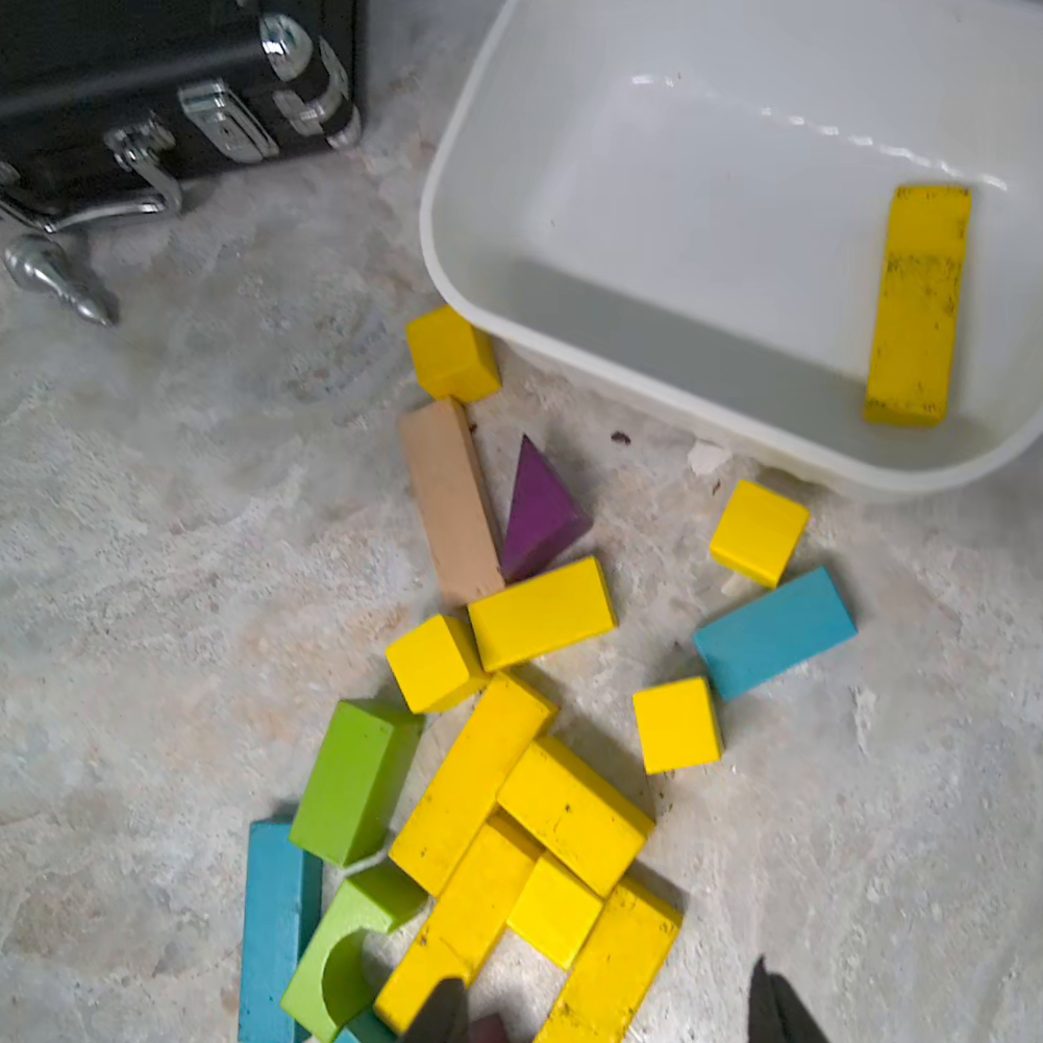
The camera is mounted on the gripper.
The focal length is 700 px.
Q1. From the camera's view, to catch the bright yellow wooden block at pixel [926, 212] before it topples sideways into the small yellow block at pixel [447, 346], put the support on its right or left side?
[a] right
[b] left
A1. b

Q2. If a laser pointer held at the bright yellow wooden block at pixel [926, 212] put its dot on the small yellow block at pixel [447, 346], in which direction across the image was it shining, right or left?
[a] right
[b] left
A2. b

